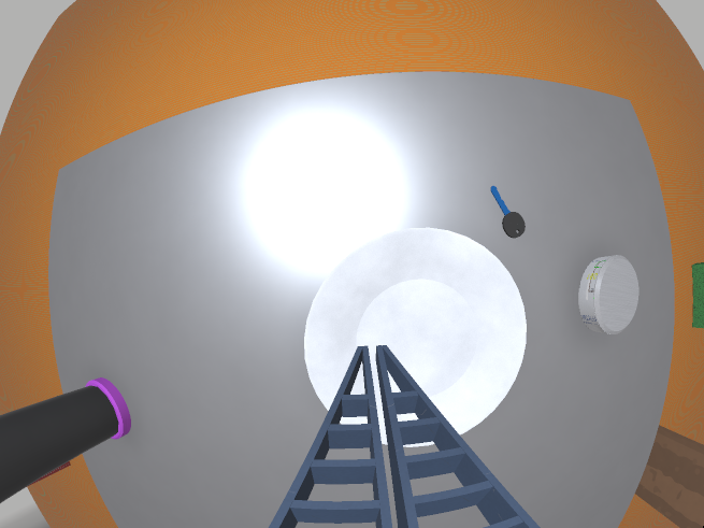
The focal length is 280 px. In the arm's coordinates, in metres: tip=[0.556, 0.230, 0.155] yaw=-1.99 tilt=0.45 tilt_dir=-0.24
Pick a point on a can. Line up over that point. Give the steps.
Can: at (608, 295)
Going straight down, the gripper lands at: (369, 308)
Error right in the image ≈ 0.249 m
Error up in the image ≈ -0.005 m (as if seen from straight overhead; perspective puts the point's pixel above the landing spot)
Image right, in the arm's axes = (cos(yaw), sin(yaw)) = (cos(-1.99), sin(-1.99)) = (-0.407, -0.913)
Image up, in the arm's axes = (-sin(yaw), cos(yaw)) = (0.913, -0.407)
Move = error right · image right + error up · image up = 0.249 · (-0.407, -0.913) + (-0.005) · (0.913, -0.407) = (-0.106, -0.225) m
New position = tip + move = (0.556, 0.230) + (-0.106, -0.225) = (0.450, 0.005) m
Distance to move = √((-0.106)² + (-0.225)²) = 0.249 m
Lined up to begin with (within 0.02 m)? 0.249 ≥ 0.02, so no
